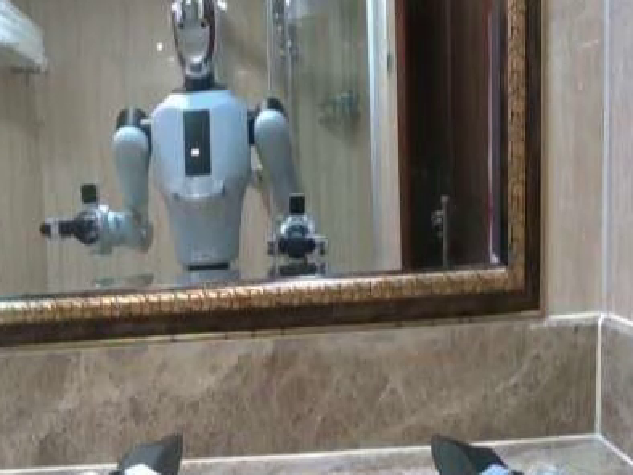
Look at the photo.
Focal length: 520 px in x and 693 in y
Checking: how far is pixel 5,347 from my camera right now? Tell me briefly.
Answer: Maybe 67.0 centimeters.
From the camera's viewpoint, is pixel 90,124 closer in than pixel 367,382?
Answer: no
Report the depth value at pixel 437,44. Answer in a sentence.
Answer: I'd estimate 177.2 centimeters.
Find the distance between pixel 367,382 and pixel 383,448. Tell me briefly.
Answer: Looks like 7.1 centimeters.
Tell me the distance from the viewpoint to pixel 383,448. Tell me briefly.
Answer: 69.4 centimeters, roughly.
